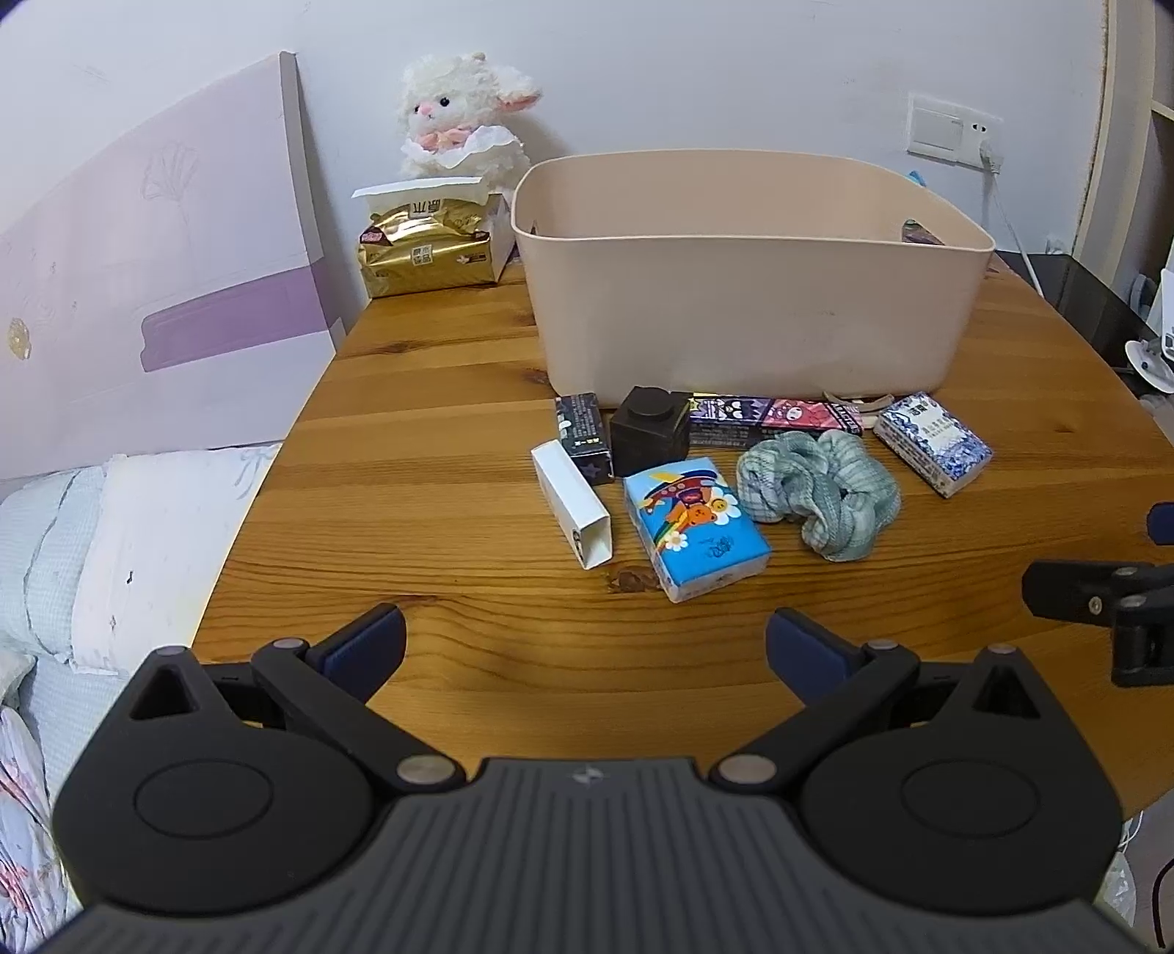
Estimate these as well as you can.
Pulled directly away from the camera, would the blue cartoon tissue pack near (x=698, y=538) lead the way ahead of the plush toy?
no
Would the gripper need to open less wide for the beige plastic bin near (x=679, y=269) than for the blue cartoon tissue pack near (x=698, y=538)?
no
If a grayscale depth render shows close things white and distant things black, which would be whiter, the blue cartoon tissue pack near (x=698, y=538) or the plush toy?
the blue cartoon tissue pack
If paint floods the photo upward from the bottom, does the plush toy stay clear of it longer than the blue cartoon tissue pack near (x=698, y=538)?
yes
